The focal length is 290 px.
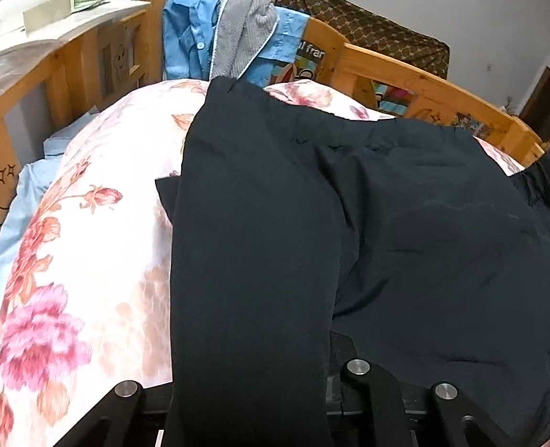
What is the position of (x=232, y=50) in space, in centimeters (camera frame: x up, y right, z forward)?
(51.0, -13.0, 75.5)

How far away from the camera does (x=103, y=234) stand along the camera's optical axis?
235 millimetres

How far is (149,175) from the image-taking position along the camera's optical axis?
286mm

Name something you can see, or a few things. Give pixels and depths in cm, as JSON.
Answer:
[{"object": "floral quilt", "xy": [92, 256], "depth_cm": 21.9}, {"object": "grey striped cloth", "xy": [245, 32], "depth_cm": 72.9}, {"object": "blue shirt", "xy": [192, 37], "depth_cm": 71.1}, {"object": "wooden-railed bed", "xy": [59, 70], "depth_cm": 33.9}, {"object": "brown patterned cloth", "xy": [359, 27], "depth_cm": 162.7}]

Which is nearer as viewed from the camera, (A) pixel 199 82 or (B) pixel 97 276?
(B) pixel 97 276

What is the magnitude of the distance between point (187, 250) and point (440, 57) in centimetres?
244.5

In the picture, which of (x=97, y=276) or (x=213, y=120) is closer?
(x=213, y=120)

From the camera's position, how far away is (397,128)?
0.180 m

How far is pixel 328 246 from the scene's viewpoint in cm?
11.5

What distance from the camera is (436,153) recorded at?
163 mm

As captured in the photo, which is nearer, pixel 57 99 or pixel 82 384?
pixel 82 384

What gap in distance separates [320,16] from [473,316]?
6.747ft

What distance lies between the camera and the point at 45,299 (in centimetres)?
18.8

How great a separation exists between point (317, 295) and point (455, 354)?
2.80 inches

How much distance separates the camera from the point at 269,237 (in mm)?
110

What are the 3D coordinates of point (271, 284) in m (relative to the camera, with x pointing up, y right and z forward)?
(-0.021, -0.001, 0.100)

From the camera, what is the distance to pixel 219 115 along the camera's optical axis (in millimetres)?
166

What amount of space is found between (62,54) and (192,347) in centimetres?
51.1
